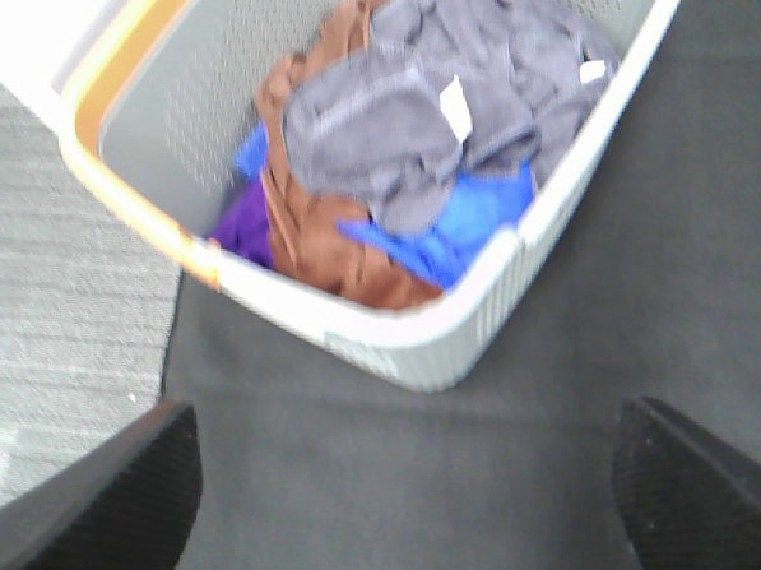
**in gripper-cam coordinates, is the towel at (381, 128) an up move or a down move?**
up

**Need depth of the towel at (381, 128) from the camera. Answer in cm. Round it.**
around 40 centimetres

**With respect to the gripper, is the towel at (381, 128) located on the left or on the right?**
left

